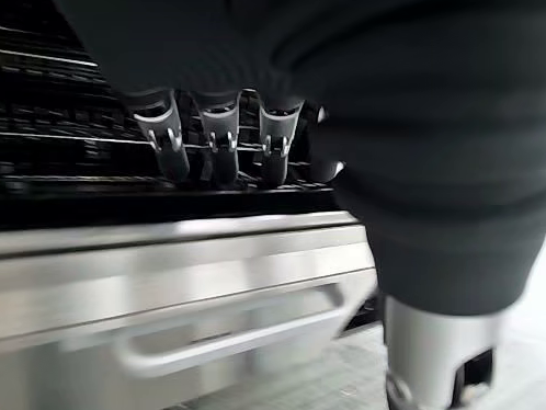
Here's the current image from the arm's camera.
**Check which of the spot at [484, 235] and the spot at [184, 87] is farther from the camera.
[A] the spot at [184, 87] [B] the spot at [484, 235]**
A

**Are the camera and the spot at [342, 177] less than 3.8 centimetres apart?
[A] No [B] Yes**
A

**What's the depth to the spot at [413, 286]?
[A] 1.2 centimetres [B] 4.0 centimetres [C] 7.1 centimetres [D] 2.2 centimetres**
C

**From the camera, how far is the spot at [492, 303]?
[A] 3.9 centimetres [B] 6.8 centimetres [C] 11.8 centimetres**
B

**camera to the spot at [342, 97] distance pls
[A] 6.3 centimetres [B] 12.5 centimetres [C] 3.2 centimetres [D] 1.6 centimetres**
A

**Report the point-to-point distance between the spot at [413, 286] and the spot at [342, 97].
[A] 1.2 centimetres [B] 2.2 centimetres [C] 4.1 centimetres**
C

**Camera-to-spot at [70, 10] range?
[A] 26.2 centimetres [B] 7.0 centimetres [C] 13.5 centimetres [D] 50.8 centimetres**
B

